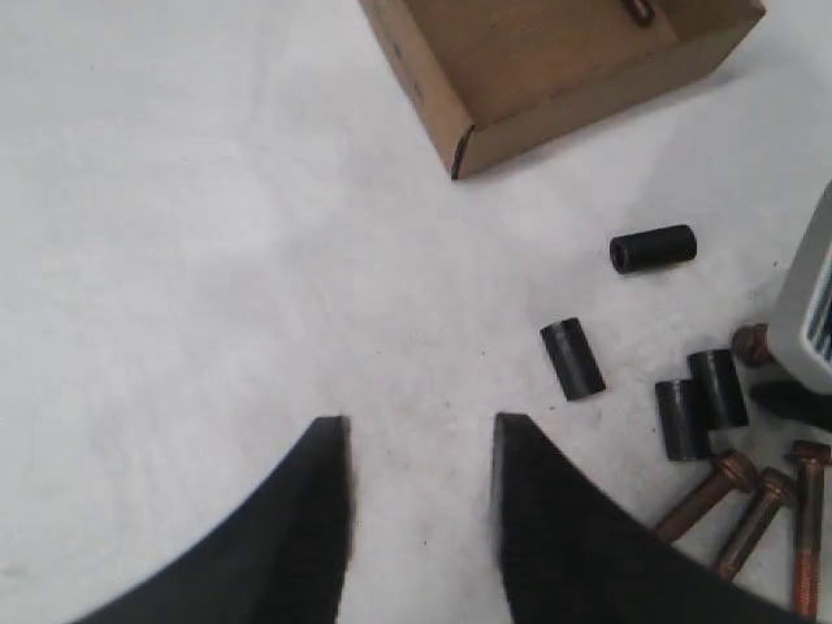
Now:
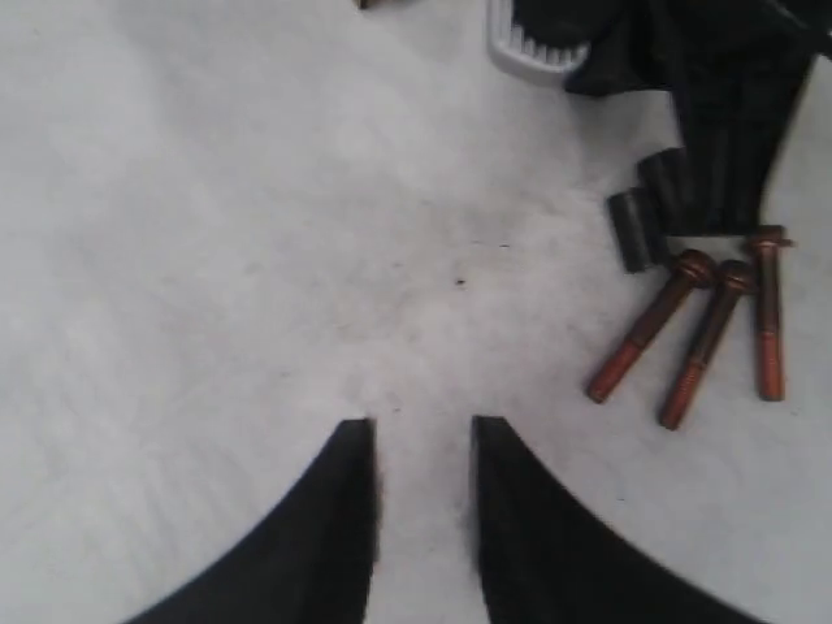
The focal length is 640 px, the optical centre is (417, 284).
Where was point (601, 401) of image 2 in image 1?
hidden
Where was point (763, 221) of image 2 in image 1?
[811, 437]
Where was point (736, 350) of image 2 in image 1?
[772, 561]
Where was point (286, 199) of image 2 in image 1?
[358, 331]
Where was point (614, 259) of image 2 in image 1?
[656, 444]
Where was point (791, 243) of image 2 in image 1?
out of view
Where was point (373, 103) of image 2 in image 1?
[451, 259]
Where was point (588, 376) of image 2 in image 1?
hidden
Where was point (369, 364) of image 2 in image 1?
[402, 499]
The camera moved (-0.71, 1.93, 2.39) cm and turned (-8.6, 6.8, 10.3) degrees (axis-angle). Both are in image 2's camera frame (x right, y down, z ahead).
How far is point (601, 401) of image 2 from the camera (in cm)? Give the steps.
In image 1: hidden, so can't triangulate
Estimated depth ≈ 25.4 cm
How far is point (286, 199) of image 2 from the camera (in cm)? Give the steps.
In image 1: (358, 331)
Lens distortion: small
Without the rotation = (358, 331) rotated by (8.6, -6.8, -10.3) degrees = (281, 252)
Disparity in y = 252 − 199 = 53 px
Pixels from centre = 252 − 284 = -32 px
Depth = (focal length × move down − pixels from centre × move ahead) ÷ disparity = (640 × 1.93 − (-32) × 2.39) ÷ 53 = (1235.2 − (-76.48)) ÷ 53 = 1311.68 ÷ 53 = 24.7 cm
